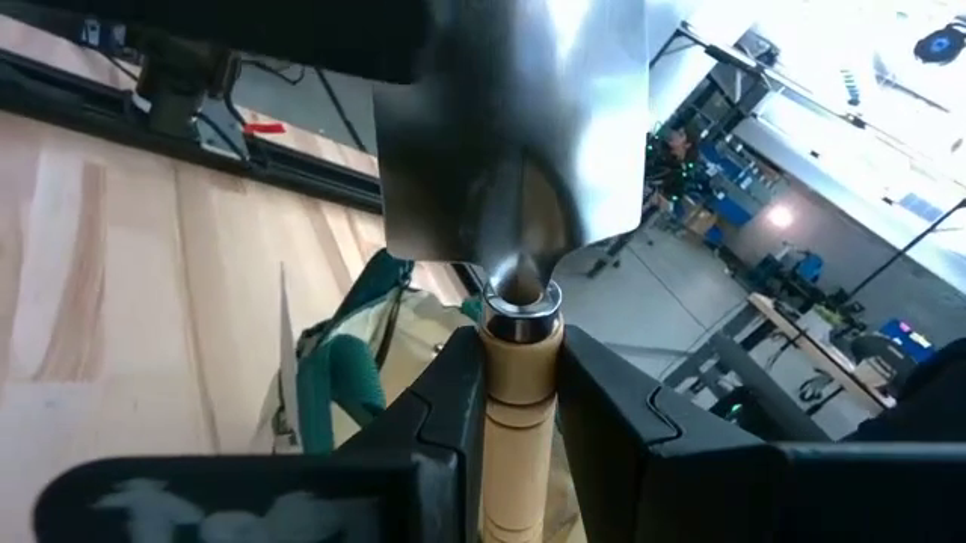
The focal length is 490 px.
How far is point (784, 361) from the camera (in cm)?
275.8
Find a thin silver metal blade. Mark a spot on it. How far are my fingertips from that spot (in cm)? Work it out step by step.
Where the fingertips would meet: pixel (529, 352), depth ≈ 10.9 cm
Thin silver metal blade: pixel (510, 134), depth ≈ 7.5 cm
Ahead = object depth - fingertip depth = 7.5 - 10.9 = -3.4 cm
Right of the fingertips ≈ -0.6 cm
Down from the fingertips ≈ -3.9 cm
Total distance = √(ahead² + right² + down²) = √((-3.4)² + (-0.6)² + (-3.9)²) = 5.2 cm
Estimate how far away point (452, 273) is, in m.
0.671
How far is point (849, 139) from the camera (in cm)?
454.2
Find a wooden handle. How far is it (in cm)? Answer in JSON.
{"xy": [521, 404], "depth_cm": 9.4}
